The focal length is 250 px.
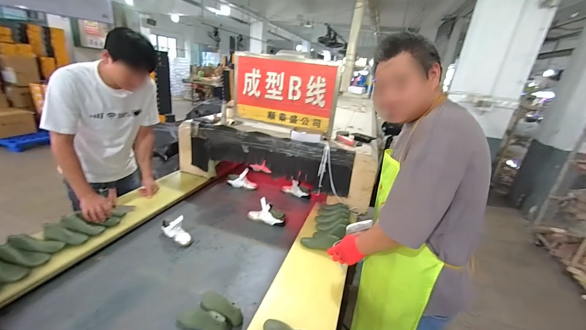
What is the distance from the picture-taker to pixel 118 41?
1.104m

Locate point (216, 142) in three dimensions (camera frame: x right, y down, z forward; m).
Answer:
(-0.507, -0.151, 1.664)

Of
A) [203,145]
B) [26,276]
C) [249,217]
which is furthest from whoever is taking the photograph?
[203,145]

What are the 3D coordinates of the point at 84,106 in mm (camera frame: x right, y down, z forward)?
(-924, -258, 1119)

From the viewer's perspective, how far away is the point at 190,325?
82.9 centimetres

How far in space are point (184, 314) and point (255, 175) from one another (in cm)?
121.0

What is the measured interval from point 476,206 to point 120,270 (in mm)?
1296

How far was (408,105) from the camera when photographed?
782 mm

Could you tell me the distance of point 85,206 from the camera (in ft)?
3.707

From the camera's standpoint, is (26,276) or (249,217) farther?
(249,217)

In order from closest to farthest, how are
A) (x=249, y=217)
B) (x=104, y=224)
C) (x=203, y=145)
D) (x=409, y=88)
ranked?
(x=409, y=88)
(x=104, y=224)
(x=249, y=217)
(x=203, y=145)

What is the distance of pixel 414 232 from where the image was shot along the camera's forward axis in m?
0.694

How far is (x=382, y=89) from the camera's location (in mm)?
797

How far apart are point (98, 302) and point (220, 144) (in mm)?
1016

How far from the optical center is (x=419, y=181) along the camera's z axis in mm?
667

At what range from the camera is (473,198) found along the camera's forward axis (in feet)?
2.319

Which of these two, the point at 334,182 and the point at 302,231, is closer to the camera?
the point at 302,231

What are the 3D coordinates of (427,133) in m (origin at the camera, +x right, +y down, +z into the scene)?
(0.357, -0.085, 0.671)

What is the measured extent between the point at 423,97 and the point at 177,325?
1071mm

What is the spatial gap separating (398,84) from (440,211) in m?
0.384

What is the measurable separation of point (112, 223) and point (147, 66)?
776 millimetres

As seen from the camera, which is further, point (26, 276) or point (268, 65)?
point (268, 65)

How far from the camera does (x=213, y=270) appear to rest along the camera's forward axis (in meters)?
1.067
